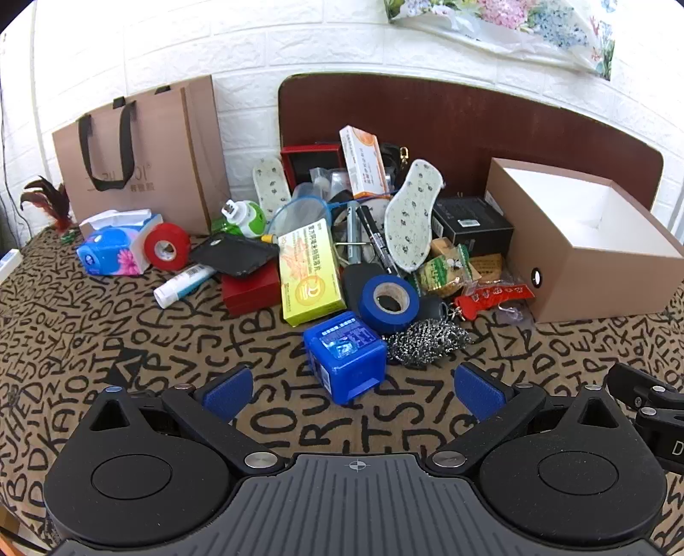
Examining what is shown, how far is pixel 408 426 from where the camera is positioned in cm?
25.8

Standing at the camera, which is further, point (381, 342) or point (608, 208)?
point (608, 208)

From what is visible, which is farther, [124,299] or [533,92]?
[533,92]

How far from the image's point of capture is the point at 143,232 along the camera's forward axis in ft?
1.321

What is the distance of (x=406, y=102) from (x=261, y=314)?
1.327 feet

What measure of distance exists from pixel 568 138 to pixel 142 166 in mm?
760

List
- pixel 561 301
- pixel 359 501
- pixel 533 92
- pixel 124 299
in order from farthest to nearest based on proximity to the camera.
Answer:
pixel 533 92 → pixel 124 299 → pixel 561 301 → pixel 359 501

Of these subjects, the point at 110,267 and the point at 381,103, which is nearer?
the point at 110,267

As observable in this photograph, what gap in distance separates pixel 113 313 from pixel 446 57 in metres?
0.655

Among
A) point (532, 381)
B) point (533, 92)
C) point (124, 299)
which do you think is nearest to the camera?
point (532, 381)

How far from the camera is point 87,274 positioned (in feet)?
1.360

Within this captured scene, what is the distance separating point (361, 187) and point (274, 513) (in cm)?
42.6

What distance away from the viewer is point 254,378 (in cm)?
29.6

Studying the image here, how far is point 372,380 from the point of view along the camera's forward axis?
0.926 feet

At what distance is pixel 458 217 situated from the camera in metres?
0.425

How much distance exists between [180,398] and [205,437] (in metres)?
0.024

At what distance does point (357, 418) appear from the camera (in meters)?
0.264

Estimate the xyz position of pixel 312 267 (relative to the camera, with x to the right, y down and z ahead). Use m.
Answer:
(-0.047, -0.025, 0.355)

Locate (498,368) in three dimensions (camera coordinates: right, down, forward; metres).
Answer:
(0.149, 0.080, 0.300)

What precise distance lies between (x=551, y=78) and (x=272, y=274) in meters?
0.611

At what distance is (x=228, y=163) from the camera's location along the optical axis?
0.538 metres

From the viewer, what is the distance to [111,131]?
0.354m

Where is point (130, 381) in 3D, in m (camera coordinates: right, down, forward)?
(-0.244, 0.099, 0.275)
